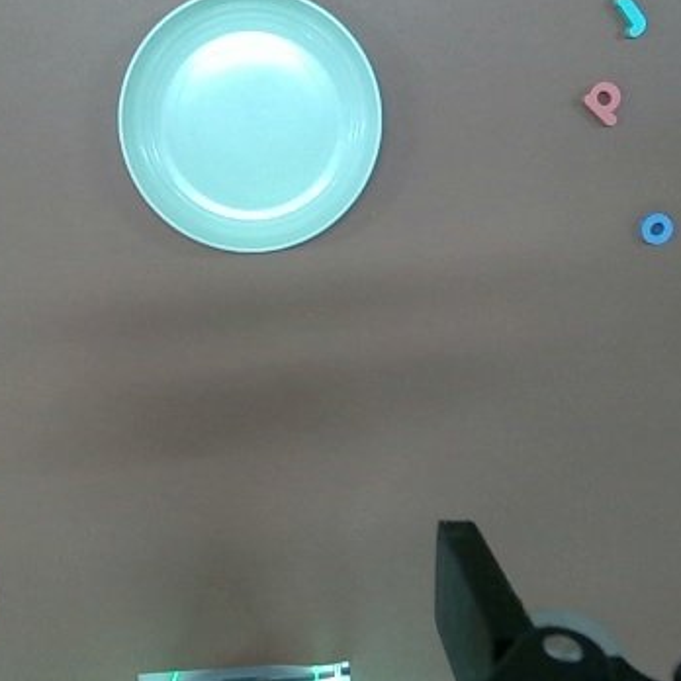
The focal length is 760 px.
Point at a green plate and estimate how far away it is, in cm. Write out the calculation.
Pixel: (249, 110)
Edge pixels: (120, 119), (380, 119)
Size in the image = 380 - 120 = 260 px
Physical size ~ 19.5 cm
Depth = focal length * physical size / size in the image = 760 * 19.5 / 260 = 57.0 cm
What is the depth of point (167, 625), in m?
0.679
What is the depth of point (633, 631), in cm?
67.6
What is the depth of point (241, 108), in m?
0.583
